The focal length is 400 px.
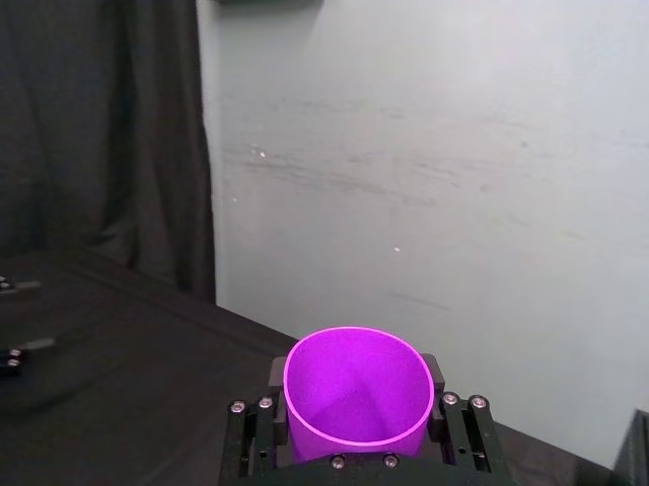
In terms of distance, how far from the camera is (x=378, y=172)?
708mm

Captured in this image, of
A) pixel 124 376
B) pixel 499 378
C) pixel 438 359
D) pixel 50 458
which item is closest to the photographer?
pixel 50 458

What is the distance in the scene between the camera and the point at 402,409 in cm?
17.7

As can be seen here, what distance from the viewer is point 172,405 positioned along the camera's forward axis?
0.399m

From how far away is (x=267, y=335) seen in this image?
20.62 inches

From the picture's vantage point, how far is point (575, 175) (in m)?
0.554

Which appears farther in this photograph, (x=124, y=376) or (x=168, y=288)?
(x=168, y=288)

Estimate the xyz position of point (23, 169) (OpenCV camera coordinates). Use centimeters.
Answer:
(-53.5, -14.1, 69.5)

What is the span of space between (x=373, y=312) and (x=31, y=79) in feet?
2.395

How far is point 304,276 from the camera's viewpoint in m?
0.861

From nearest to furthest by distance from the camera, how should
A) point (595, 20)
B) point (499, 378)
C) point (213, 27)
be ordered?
point (595, 20), point (499, 378), point (213, 27)

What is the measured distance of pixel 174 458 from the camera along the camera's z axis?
0.341 m

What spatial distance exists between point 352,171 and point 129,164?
0.460m

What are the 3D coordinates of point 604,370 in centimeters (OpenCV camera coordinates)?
(41.9, 18.3, 59.9)

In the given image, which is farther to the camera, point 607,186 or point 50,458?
point 607,186

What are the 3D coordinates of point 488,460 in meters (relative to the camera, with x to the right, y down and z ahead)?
(0.054, 0.071, 0.134)

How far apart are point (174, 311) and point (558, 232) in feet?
1.870

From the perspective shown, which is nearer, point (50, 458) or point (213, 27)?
point (50, 458)

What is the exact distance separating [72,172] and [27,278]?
22.2cm

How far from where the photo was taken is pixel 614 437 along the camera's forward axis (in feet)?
2.036

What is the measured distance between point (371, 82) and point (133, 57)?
46.5cm

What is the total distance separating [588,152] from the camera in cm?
53.9

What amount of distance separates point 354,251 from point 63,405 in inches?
20.48
